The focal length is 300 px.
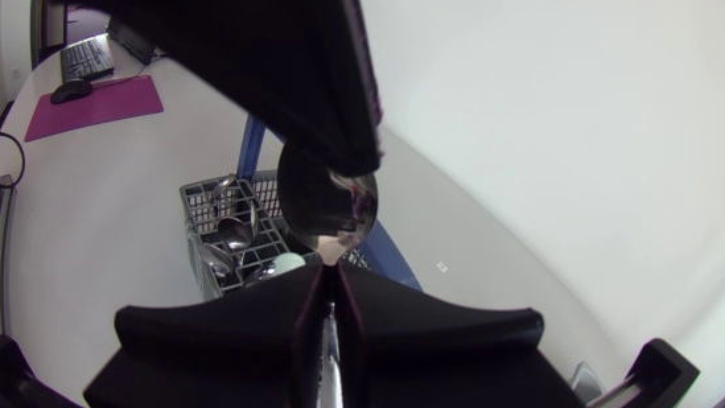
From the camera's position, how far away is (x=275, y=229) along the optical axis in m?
0.261

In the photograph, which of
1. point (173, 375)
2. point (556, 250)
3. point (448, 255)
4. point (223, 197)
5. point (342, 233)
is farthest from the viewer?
point (556, 250)

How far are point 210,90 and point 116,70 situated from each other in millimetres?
342

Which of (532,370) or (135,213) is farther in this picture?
(135,213)

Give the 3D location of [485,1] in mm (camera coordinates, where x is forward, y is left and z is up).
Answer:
(535, -297, 455)

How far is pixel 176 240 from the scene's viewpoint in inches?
13.24

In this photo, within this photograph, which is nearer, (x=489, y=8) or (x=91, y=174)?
(x=91, y=174)

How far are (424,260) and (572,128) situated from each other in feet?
1.374

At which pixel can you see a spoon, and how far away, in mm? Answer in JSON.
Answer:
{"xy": [329, 202], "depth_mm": 106}

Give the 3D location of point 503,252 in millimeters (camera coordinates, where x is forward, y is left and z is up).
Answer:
(575, -297, -104)

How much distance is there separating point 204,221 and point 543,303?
0.595 meters

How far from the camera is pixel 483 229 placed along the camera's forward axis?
615 mm

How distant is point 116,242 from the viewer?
291 millimetres

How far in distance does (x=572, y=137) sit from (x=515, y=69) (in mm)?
193

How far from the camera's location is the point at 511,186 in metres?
0.635

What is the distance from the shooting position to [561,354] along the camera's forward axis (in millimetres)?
409

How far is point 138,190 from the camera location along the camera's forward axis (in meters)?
0.363

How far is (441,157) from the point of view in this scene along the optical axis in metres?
0.745
